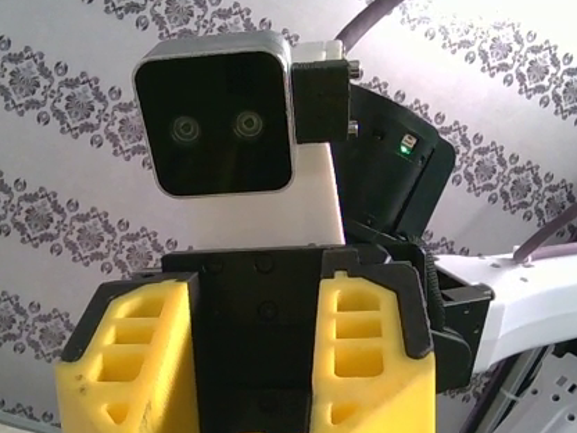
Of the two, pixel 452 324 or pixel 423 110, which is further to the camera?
pixel 423 110

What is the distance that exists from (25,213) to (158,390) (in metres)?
0.56

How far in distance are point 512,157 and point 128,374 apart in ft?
2.26

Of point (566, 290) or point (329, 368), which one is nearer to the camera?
point (329, 368)

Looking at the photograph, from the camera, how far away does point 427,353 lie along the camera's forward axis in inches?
4.51

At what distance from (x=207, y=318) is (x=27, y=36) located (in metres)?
0.52

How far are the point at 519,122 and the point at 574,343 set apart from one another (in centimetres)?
36.3

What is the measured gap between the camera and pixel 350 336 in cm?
12.8

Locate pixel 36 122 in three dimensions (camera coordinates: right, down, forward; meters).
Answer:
(-0.272, -0.101, 0.590)

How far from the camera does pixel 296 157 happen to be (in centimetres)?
16.4

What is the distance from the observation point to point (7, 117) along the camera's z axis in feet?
1.91

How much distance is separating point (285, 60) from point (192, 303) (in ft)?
0.23

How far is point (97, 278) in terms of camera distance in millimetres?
637

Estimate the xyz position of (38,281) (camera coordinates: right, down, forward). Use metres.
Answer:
(-0.293, 0.075, 0.623)

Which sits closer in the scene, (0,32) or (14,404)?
(0,32)

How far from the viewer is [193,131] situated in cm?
15.7

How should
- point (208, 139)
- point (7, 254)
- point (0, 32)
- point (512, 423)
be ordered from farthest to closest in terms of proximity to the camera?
1. point (7, 254)
2. point (0, 32)
3. point (512, 423)
4. point (208, 139)

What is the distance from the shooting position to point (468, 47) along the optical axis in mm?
676

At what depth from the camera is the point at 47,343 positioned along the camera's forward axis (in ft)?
2.10

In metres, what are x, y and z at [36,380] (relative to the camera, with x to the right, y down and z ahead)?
(-0.311, 0.202, 0.646)

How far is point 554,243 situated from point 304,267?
69.4cm

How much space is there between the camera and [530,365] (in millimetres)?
751

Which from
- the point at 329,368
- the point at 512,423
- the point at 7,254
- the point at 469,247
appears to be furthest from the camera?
the point at 469,247
